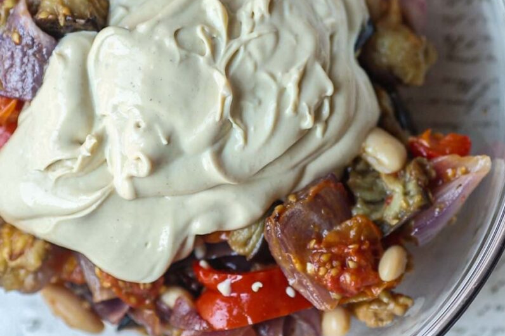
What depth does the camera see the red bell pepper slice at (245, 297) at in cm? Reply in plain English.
The red bell pepper slice at (245, 297) sits about 30.2cm away.

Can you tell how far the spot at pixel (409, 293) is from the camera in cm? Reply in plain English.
31.6cm.

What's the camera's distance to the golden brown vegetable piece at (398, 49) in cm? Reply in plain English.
It's 31.7cm away.

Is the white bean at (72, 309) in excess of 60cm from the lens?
No.

